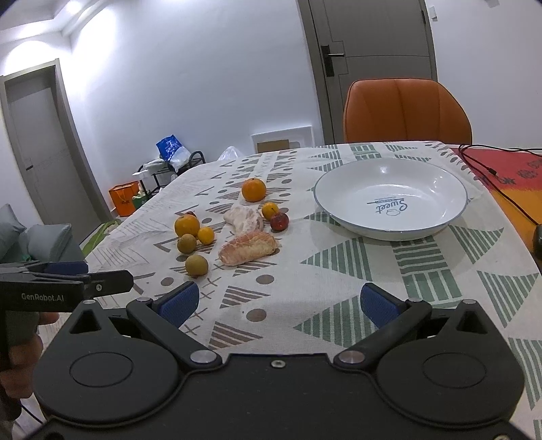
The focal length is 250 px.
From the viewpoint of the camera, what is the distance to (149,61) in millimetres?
1600

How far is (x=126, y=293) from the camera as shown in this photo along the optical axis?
275mm

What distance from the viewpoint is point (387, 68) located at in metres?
1.371

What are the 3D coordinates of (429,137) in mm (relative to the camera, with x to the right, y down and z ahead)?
(533, -304, 741)

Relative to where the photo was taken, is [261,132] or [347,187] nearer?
[347,187]

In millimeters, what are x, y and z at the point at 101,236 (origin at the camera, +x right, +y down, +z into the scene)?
(-1826, 128, 2146)

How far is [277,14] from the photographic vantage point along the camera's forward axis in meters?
1.296

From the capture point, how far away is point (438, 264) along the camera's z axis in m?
0.224

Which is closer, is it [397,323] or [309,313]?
[397,323]

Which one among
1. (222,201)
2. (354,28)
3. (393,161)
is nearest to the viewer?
(393,161)

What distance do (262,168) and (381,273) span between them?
395 mm

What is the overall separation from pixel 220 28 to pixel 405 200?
186.6 cm

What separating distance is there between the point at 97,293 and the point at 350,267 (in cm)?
23.6

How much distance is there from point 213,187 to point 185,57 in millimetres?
1721

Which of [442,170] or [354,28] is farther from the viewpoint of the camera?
[354,28]

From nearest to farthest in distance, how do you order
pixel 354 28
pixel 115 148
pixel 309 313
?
pixel 309 313 < pixel 354 28 < pixel 115 148

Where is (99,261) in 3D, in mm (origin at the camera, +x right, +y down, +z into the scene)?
(-315, 67, 358)

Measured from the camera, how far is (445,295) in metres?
0.190

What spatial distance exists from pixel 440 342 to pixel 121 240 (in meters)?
0.487

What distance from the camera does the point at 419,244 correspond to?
0.836 ft

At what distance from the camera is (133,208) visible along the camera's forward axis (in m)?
2.285

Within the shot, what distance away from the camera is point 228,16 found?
134.0 cm

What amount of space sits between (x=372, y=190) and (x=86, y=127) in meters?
2.928
